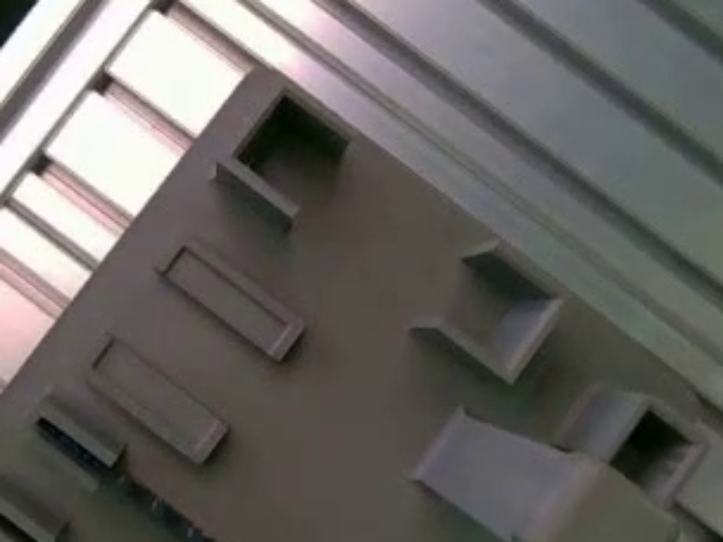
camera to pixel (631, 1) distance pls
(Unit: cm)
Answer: Roughly 39.2 centimeters from the viewpoint.
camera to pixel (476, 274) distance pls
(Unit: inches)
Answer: About 14.5 inches.
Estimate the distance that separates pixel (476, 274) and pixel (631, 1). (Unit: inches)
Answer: Estimated: 5.0 inches.
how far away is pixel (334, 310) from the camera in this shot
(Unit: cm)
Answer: It's roughly 35.9 centimeters from the lens.
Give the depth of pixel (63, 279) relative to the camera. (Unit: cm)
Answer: That's 35.0 centimeters.
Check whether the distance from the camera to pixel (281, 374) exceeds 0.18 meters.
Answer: Yes.
